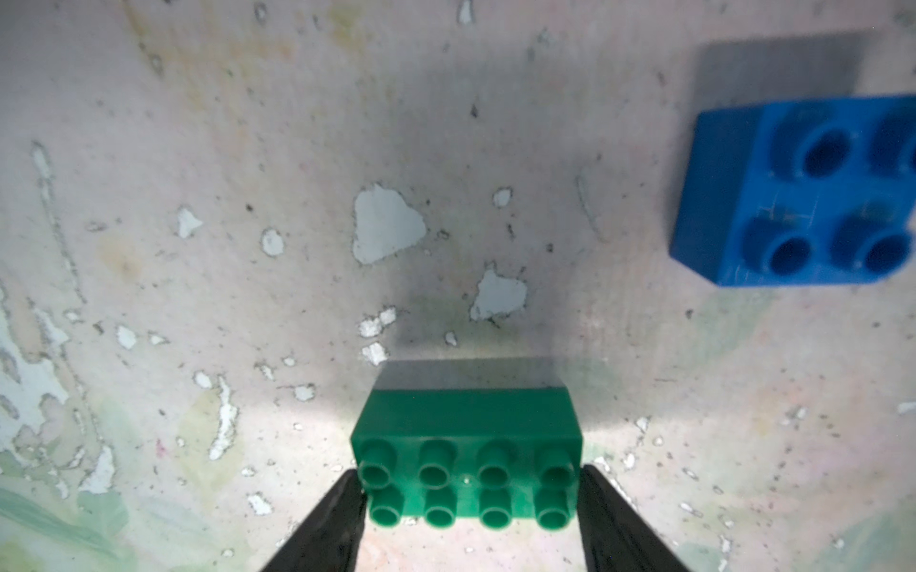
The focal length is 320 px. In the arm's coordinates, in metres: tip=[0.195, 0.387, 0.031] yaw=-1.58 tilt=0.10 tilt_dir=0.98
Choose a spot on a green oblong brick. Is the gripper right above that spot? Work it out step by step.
Green oblong brick: pixel (465, 435)
Spot straight below the gripper: (464, 479)
Error right in the image ≈ 0.000 m
Error up in the image ≈ 0.018 m
Image right, in the arm's axes = (cos(yaw), sin(yaw)) = (cos(-1.58), sin(-1.58)) = (-0.009, -1.000)
Image up, in the arm's axes = (-sin(yaw), cos(yaw)) = (1.000, -0.009)
Move = error right · image right + error up · image up = 0.000 · (-0.009, -1.000) + 0.018 · (1.000, -0.009) = (0.018, 0.000) m
Goal = tip + move = (0.195, 0.387) + (0.018, 0.000) = (0.213, 0.387) m
Distance to move = √(0.018² + 0.000²) = 0.018 m
Lined up (within 0.02 m)? 0.018 < 0.02, so yes
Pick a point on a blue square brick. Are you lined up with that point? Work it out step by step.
Blue square brick: pixel (803, 193)
Spot straight below the gripper: (464, 479)
Error right in the image ≈ 0.064 m
Error up in the image ≈ 0.078 m
Image right, in the arm's axes = (cos(yaw), sin(yaw)) = (cos(-1.58), sin(-1.58)) = (-0.009, -1.000)
Image up, in the arm's axes = (-sin(yaw), cos(yaw)) = (1.000, -0.009)
Move = error right · image right + error up · image up = 0.064 · (-0.009, -1.000) + 0.078 · (1.000, -0.009) = (0.077, -0.065) m
Goal = tip + move = (0.195, 0.387) + (0.077, -0.065) = (0.272, 0.322) m
Distance to move = √(0.077² + (-0.065)²) = 0.101 m
Lined up (within 0.02 m)? 0.101 ≥ 0.02, so no
